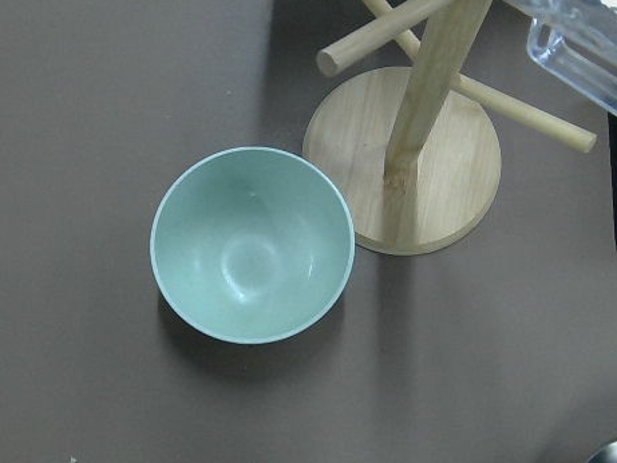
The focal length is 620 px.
Query: How far off is pixel (605, 426) from whoever took this picture in cm? Format: JSON
Result: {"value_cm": 43.2}
Query: Give the depth of pixel (226, 188) relative to the camera. (in cm) Format: JSON
Result: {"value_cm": 44.0}
Query: I need to know: is pixel (86, 122) over 25 centimetres from the camera? Format: JSON
Result: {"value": true}
Query: Estimate the distance that separates pixel (596, 149) and pixel (86, 122). (in cm) Format: JSON
Result: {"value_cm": 40.1}
Query: What's the camera's distance to pixel (217, 84) in cm? Format: JSON
Result: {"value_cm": 50.2}
Query: 20 centimetres: is pixel (250, 121) farther than that from the camera? Format: JSON
Result: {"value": true}
Query: Work out how far pixel (228, 98) is from pixel (217, 84). (in cm) Format: JSON
Result: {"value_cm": 1.5}
Query: i need the depth for pixel (228, 98)
(in cm) Format: JSON
Result: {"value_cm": 49.8}
